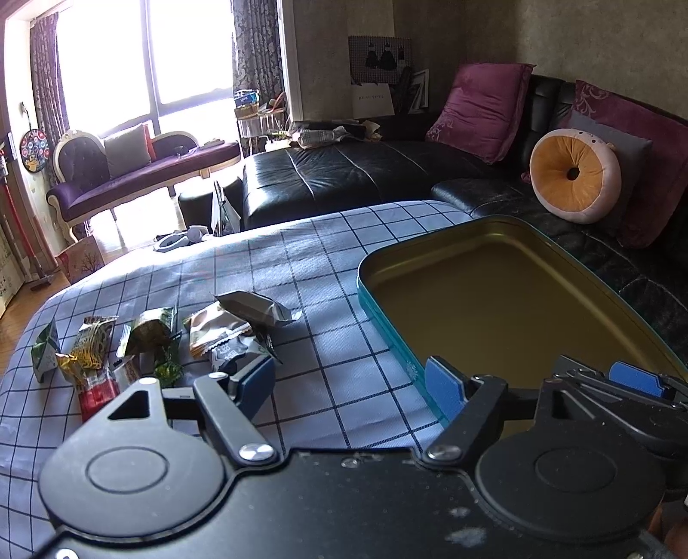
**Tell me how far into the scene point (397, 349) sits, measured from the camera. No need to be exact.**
0.2 metres

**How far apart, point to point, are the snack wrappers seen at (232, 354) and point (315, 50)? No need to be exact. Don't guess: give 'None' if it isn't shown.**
2.0 metres

